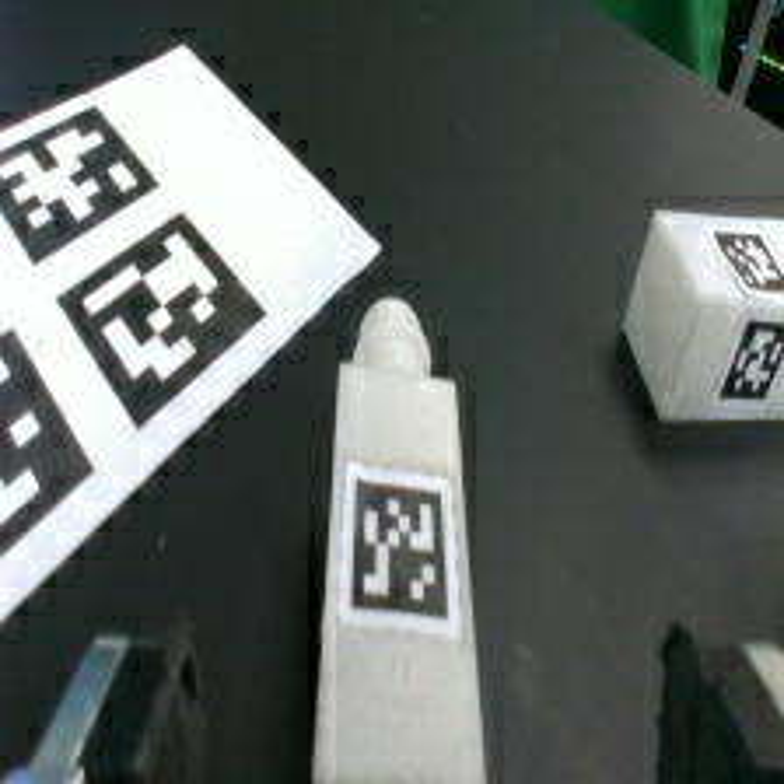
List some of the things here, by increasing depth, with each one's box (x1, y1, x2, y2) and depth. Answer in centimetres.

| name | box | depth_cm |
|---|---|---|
| white block | [312, 301, 486, 784] | 10.3 |
| white marker sheet | [340, 462, 462, 637] | 11.5 |
| white block | [623, 214, 784, 420] | 17.9 |
| white marker sheet | [0, 49, 378, 620] | 20.2 |

